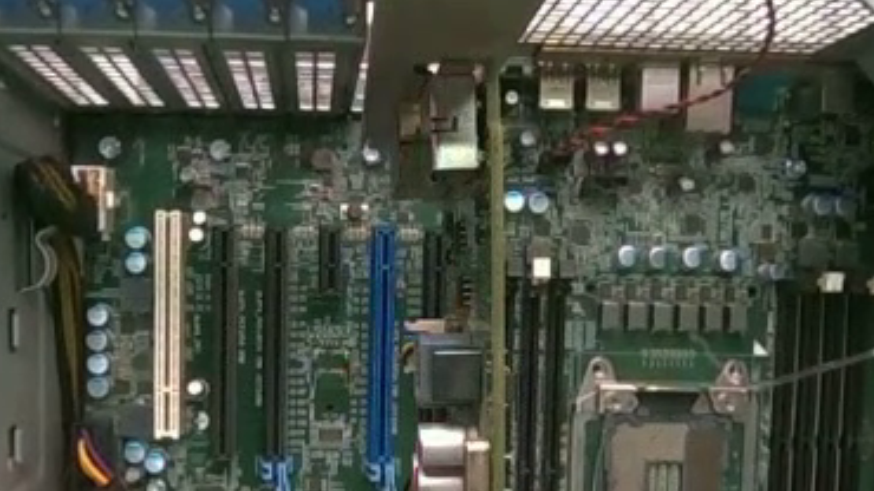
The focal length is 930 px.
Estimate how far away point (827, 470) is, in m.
0.380
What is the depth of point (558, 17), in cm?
29.7
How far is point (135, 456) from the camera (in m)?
0.360
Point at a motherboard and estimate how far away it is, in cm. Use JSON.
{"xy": [289, 300], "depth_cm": 36.4}
